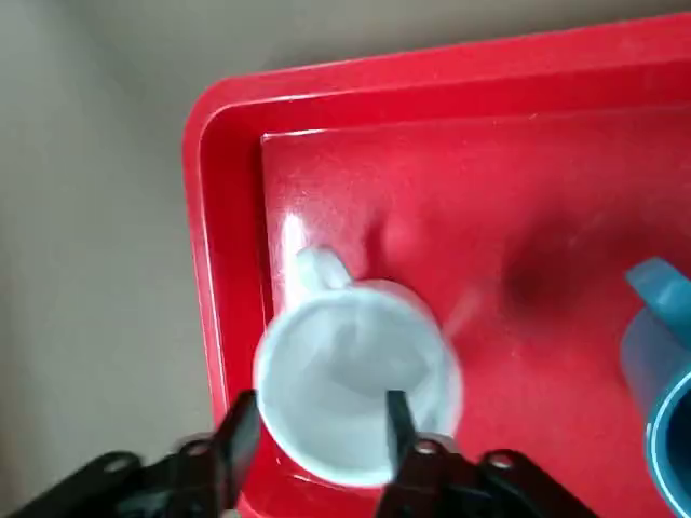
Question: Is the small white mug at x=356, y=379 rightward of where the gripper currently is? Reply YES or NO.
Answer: YES

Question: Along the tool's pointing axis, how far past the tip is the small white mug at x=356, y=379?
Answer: 0.045 m

